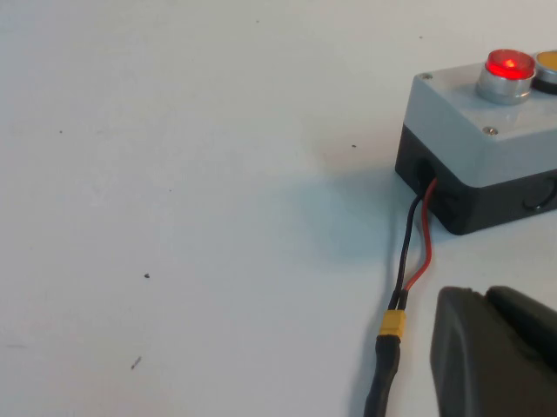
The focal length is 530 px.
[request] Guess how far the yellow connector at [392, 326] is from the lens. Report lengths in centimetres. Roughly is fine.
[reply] 25
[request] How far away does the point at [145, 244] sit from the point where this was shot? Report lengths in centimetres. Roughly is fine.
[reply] 30
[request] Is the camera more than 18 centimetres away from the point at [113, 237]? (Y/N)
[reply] Y
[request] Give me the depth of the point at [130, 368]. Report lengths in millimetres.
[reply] 242
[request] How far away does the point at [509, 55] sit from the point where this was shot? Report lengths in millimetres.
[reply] 274
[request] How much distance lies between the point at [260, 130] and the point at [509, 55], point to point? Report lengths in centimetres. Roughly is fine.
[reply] 17
